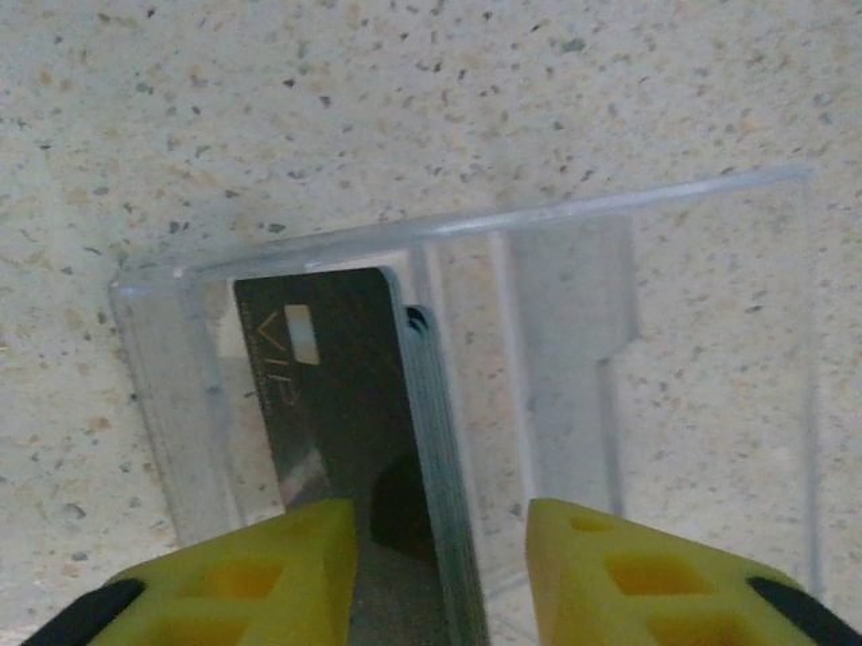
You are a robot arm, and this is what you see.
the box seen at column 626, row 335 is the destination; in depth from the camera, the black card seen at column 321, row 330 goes farther
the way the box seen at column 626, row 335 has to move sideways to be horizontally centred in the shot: left.
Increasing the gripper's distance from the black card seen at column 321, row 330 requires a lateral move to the right.
